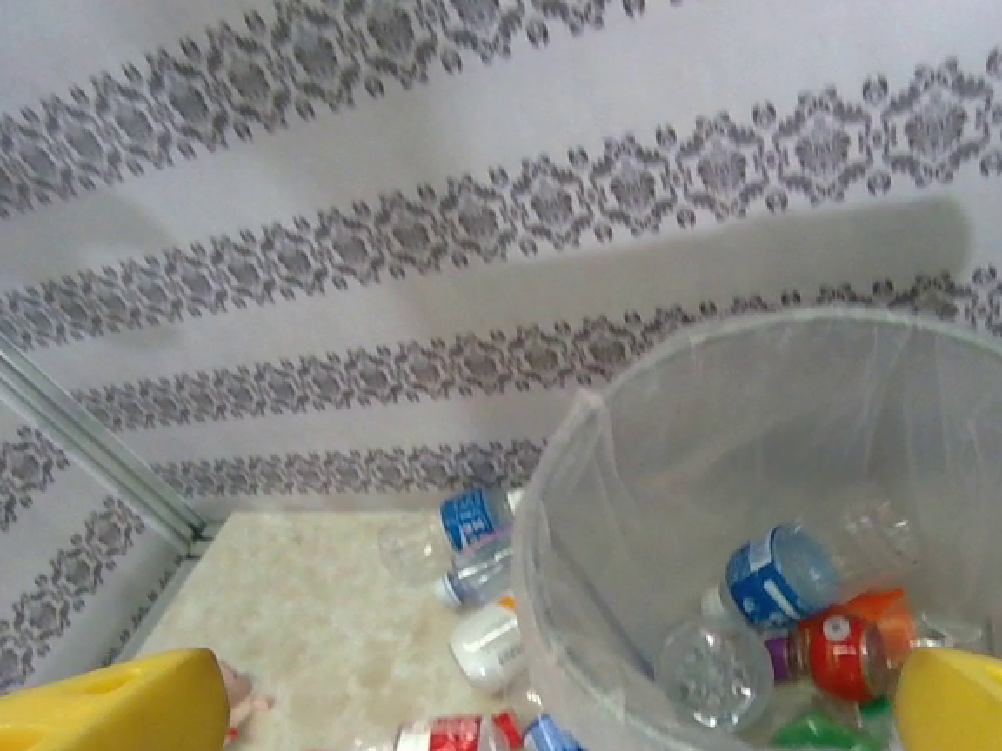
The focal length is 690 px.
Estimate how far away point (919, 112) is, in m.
0.38
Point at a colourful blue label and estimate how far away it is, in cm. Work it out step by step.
Pixel: (762, 595)
Edges: (750, 543), (782, 626)
Span in the image = √((782 − 750)² + (626 − 543)²) = 89 px
Actual span ≈ 5.8 cm
Depth = focal length × actual span ÷ span in the image = 690 × 5.8 ÷ 89 = 45.0 cm
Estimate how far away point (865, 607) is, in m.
0.47
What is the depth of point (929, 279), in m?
0.45
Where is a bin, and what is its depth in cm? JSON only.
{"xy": [740, 430], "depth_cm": 45.0}
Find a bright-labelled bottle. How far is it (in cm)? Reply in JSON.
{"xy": [420, 543], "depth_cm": 70.9}
